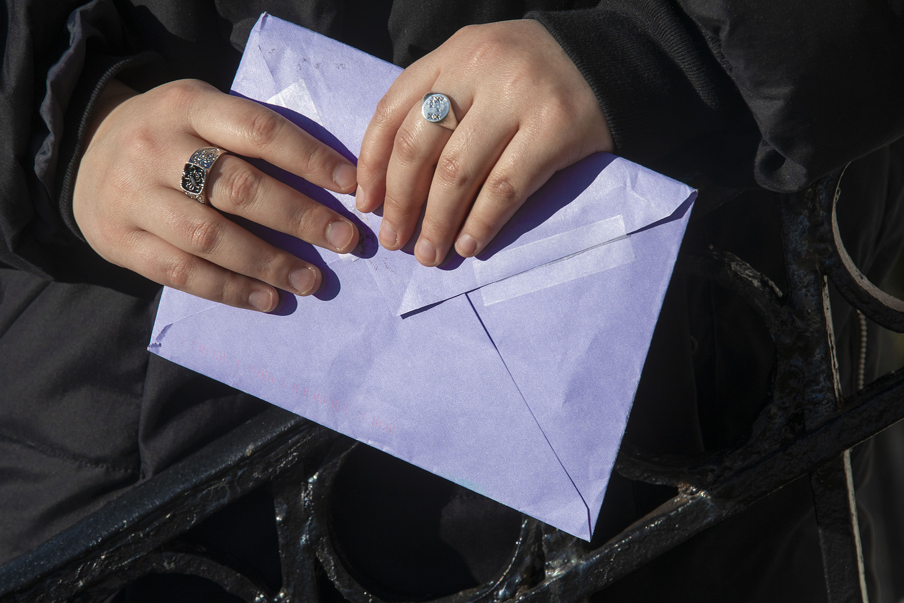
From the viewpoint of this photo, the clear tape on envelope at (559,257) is 254 millimetres away.
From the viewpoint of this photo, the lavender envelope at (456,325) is 267 millimetres away.
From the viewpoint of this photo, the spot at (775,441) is 283 millimetres away.
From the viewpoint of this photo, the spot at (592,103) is 250 millimetres away.
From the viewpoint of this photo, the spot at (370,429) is 275 millimetres away.
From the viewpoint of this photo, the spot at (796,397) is 285 millimetres away.
